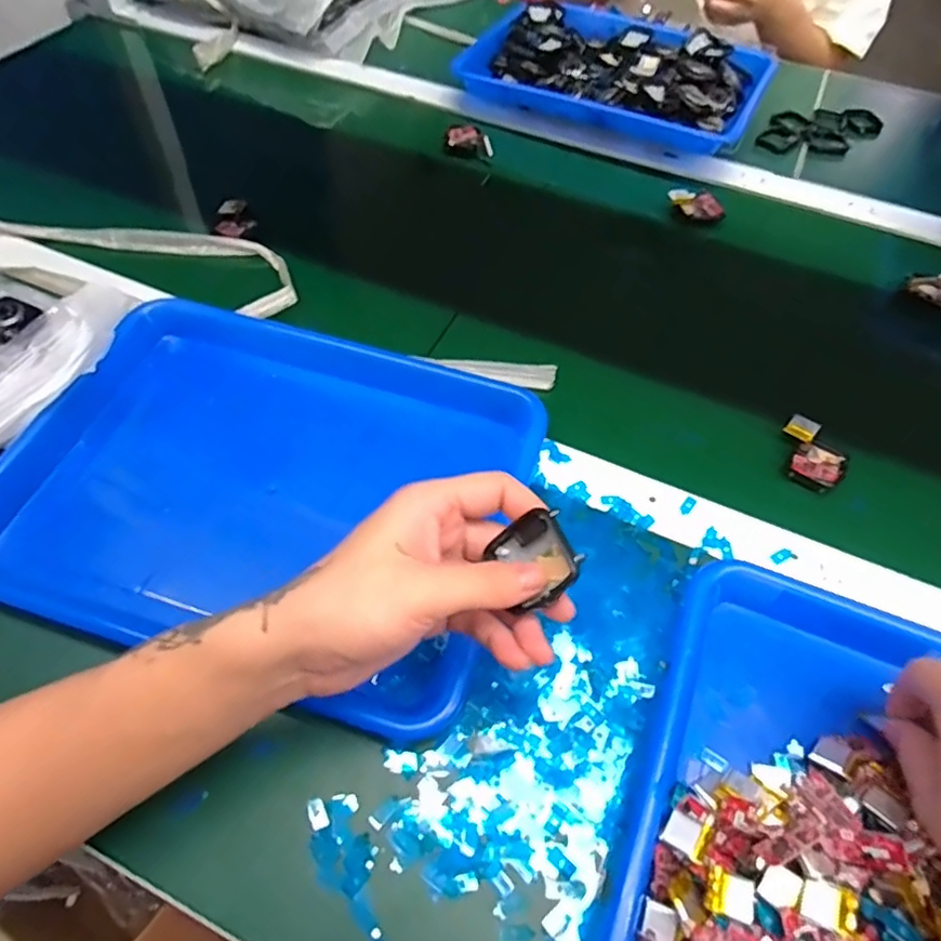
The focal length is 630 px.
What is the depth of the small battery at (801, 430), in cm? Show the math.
Edges: (787, 421), (816, 436)
Real size ≈ 2.5 cm
Size in the image = √((816 - 787)² + (436 - 421)²) = 33 px
Distance = focal length · real size / size in the image = 630 · 2.5 / 33 = 47.7 cm
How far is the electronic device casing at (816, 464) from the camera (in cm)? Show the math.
Edges: (791, 453), (843, 478)
Real size ≈ 4.2 cm
Size in the image = √((843 - 791)² + (478 - 453)²) = 58 px
Distance = focal length · real size / size in the image = 630 · 4.2 / 58 = 45.6 cm
